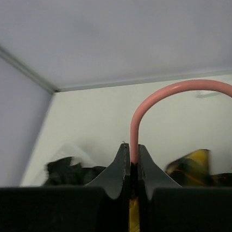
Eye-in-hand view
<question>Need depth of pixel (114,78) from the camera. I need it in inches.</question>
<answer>Roughly 34.4 inches.</answer>
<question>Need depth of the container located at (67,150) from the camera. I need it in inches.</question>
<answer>The depth is 28.7 inches.</answer>
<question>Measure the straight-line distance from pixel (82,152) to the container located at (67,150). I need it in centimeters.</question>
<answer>I get 7.6 centimeters.</answer>
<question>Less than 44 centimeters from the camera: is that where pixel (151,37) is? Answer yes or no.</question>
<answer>no</answer>
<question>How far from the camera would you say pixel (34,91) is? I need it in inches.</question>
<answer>Depth: 39.3 inches.</answer>
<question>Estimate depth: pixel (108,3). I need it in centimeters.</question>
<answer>Depth: 56.1 centimeters.</answer>
